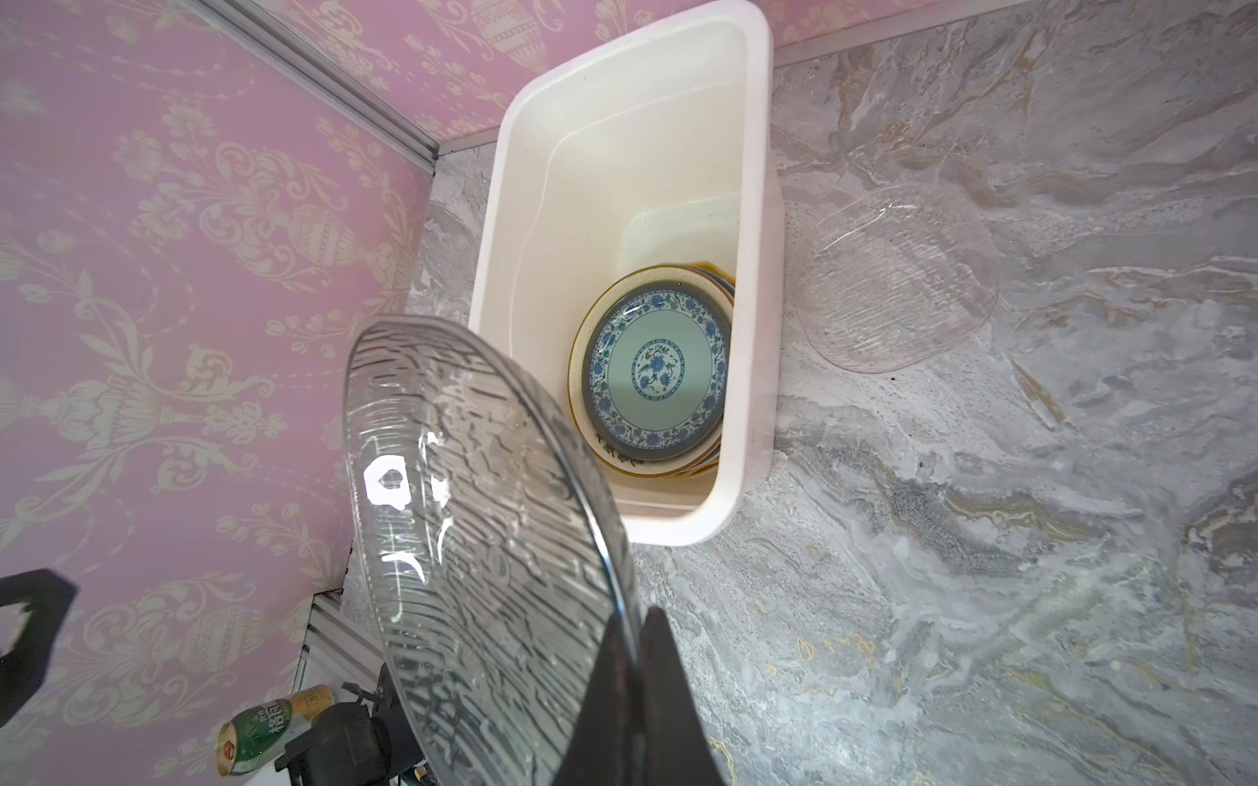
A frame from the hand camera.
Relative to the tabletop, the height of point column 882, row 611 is 0.0 cm.
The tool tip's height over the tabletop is 32.4 cm.
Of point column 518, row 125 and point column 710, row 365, point column 710, row 365 is lower.
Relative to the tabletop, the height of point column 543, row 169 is 13.7 cm.
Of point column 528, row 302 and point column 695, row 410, point column 528, row 302 is higher.
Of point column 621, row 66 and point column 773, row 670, point column 773, row 670 is lower.
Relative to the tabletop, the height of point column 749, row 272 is 17.8 cm.
